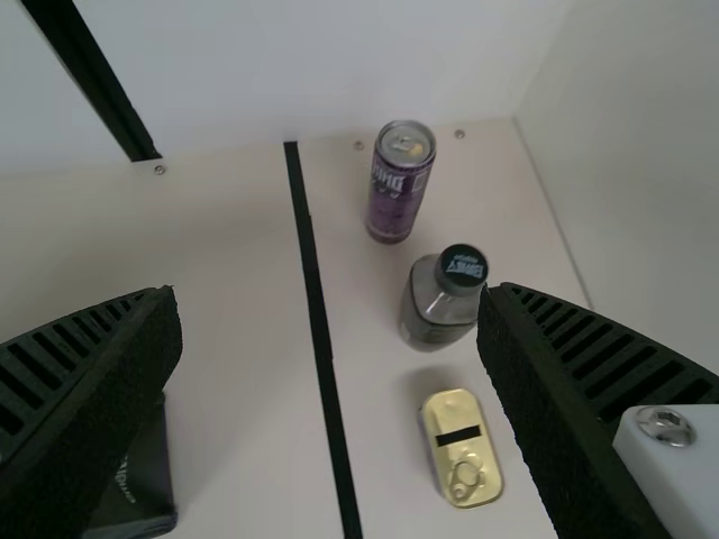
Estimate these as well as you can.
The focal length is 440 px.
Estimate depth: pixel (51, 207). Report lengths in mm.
Approximately 531 mm.
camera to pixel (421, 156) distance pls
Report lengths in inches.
Approximately 15.7 in.
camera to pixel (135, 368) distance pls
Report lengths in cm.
Estimated at 9.1 cm.
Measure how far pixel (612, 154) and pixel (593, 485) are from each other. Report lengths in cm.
That's roughly 46.5 cm.
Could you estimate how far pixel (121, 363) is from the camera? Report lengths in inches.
Pixel (121, 363) sits about 3.4 in away.
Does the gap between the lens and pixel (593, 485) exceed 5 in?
No.
